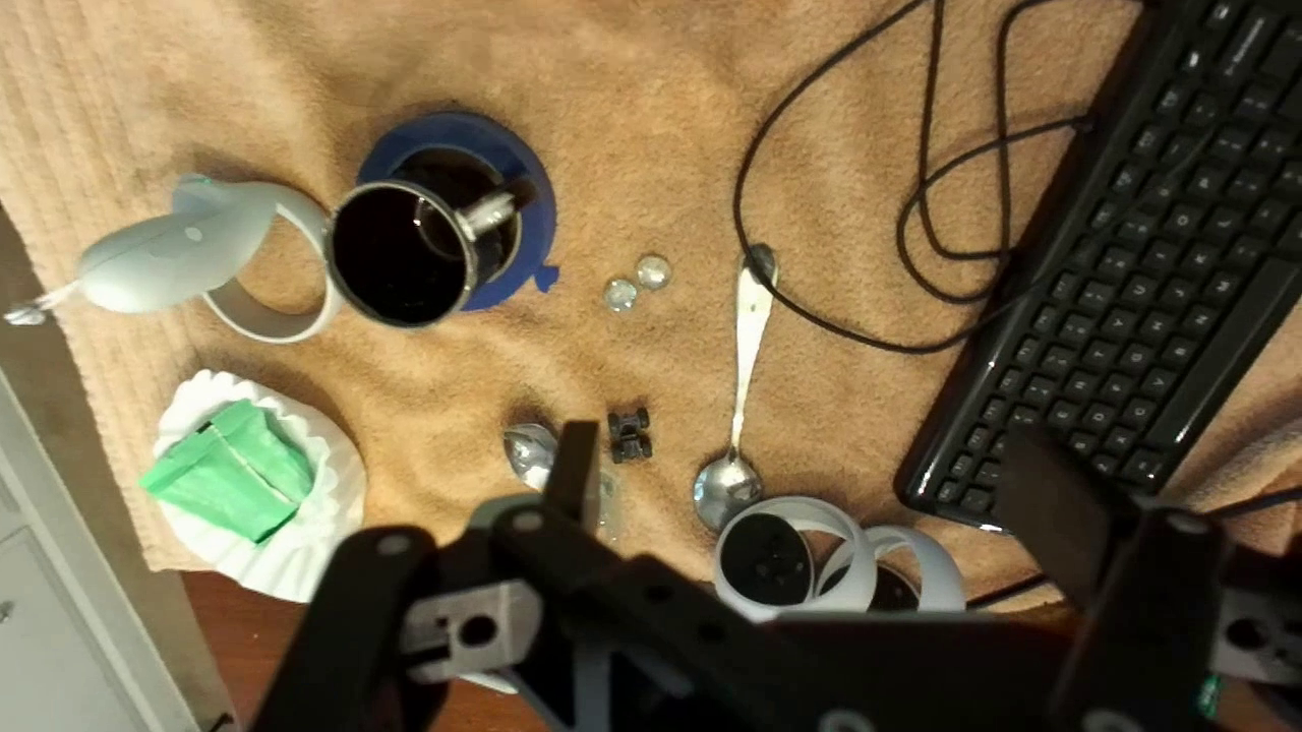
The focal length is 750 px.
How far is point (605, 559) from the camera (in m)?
0.101
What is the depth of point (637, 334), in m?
0.444
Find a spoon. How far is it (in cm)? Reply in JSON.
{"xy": [750, 314], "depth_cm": 42.7}
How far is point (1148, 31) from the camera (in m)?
0.338
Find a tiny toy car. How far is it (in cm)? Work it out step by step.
Pixel: (631, 433)
Edge pixels: (627, 411), (632, 460)
Size in pixels = √((632 − 627)² + (460 − 411)²) = 49 px
Real size ≈ 3.2 cm
Distance from the camera = focal length × real size / size in pixels = 750 × 3.2 / 49 = 49.0 cm
